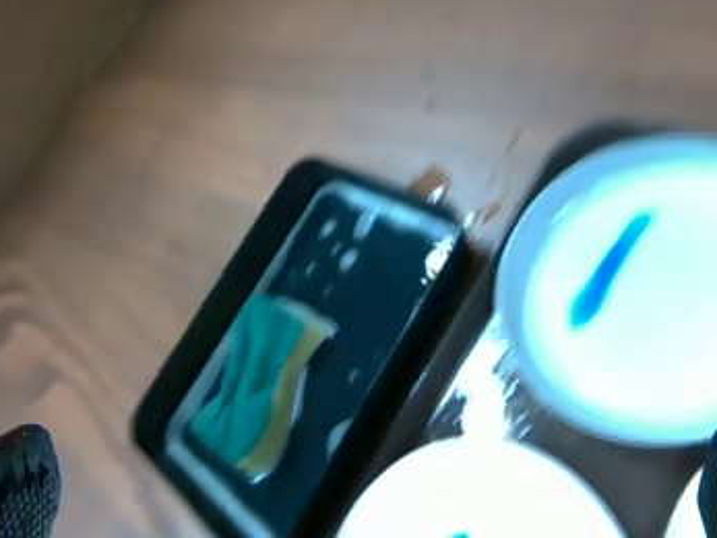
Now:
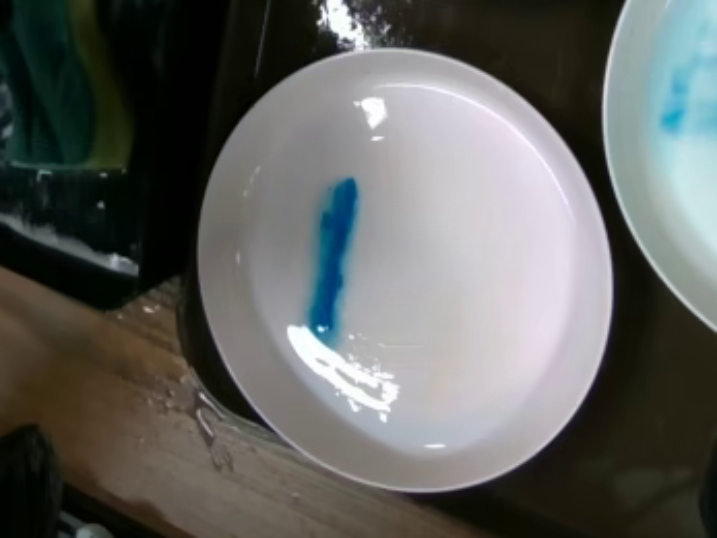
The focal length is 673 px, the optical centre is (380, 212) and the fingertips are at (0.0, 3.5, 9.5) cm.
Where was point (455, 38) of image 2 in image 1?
[571, 457]
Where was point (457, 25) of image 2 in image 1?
[575, 446]
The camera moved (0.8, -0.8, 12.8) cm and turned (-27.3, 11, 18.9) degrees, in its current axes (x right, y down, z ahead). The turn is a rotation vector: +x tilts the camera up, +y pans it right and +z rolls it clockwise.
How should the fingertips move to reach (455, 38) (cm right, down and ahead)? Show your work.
In image 1: (571, 457)
Lens distortion: small
With the camera's turn undone = (571, 457) rotated by (27.3, -11, -18.9) degrees = (445, 79)
Parallax in y = 79 - 38 = 41 px
Pixels from centre = 79 - 212 = -133 px
Depth = (focal length * move down - pixels from centre * move ahead) / parallax = (673 * (-0.8) - (-133) * 12.8) / 41 = (-538.4 - (-1702.4)) / 41 = 1164 / 41 = 28.4 cm
Right of the camera = (x - centre x) * depth / focal length = (455 - 380) * 28.4 / 673 = 3.2 cm
Down from the camera = (y - centre y) * depth / focal length = (38 - 212) * 28.4 / 673 = -7.3 cm
Offset = (right, down, depth) - fingertips = (3.2, -7.3, 28.4) - (0.0, 3.5, 9.5) = (3.2, -10.8, 18.9) cm
Would the fingertips close on that exact spot? no
